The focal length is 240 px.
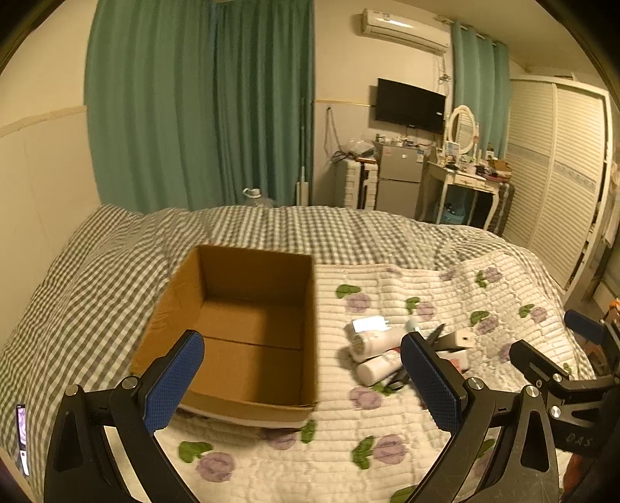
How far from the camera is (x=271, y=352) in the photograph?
326mm

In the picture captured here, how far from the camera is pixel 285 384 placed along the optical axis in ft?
0.949

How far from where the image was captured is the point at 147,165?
1026mm

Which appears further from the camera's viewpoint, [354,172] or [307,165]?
[307,165]

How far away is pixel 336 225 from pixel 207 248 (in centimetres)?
34.4

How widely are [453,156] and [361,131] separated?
927 mm

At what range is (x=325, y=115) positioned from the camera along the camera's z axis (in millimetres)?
1844

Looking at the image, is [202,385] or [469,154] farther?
[469,154]

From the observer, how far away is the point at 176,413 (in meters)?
0.235

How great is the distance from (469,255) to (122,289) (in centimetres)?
74.4

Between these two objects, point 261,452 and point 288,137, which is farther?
point 288,137

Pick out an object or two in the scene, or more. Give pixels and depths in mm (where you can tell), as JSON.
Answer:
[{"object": "louvred wardrobe", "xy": [558, 185]}, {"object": "dressing table", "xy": [465, 182], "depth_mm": 1645}, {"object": "grey checked cover", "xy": [97, 271], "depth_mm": 350}, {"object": "phone", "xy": [22, 437]}, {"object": "small fridge", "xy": [399, 178], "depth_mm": 1777}]

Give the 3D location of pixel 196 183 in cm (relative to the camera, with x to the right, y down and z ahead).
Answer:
(-78.9, -62.1, 162.3)

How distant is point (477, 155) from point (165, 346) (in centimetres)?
280.6

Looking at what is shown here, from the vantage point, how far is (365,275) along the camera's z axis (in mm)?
446

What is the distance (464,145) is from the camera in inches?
69.43

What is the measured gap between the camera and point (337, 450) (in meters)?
0.219

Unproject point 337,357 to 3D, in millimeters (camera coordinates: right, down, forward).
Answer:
(55, 137, 336)
